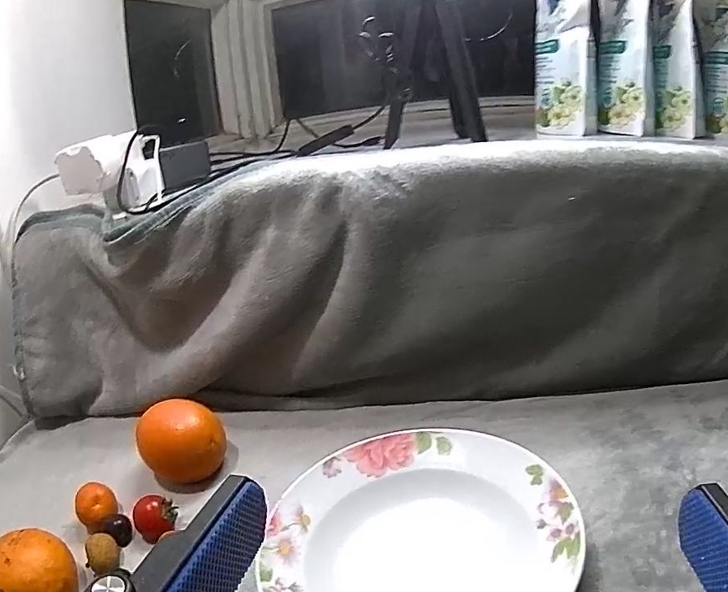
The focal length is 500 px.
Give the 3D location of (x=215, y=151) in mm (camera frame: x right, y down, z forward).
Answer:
(-346, -327, 1074)

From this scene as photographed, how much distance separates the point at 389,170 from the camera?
0.350m

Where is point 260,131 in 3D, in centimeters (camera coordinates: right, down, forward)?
(-25.6, -38.4, 112.4)

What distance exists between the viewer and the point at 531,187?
0.326 m

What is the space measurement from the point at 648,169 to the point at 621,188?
0.085 feet

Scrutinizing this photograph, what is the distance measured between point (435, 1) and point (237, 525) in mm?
433

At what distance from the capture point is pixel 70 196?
0.502m

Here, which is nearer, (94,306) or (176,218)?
(176,218)

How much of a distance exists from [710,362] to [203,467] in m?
0.412

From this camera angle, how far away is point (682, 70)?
40.1cm

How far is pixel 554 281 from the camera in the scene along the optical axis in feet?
1.126

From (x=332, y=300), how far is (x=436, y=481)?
0.513 ft

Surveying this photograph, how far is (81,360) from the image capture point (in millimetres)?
461

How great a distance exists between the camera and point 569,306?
13.82 inches

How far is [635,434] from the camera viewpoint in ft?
1.018

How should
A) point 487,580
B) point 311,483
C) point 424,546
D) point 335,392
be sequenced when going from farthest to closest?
point 335,392 → point 311,483 → point 424,546 → point 487,580

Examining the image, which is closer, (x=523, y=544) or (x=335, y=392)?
(x=523, y=544)

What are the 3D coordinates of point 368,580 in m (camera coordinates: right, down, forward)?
(-0.003, 0.157, 0.248)

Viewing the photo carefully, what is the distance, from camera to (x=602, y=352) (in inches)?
14.13

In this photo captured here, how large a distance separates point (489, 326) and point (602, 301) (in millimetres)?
89

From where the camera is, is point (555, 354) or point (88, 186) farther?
point (88, 186)

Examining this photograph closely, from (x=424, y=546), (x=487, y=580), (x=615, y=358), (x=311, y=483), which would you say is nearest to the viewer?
(x=487, y=580)

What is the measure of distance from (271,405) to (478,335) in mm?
195
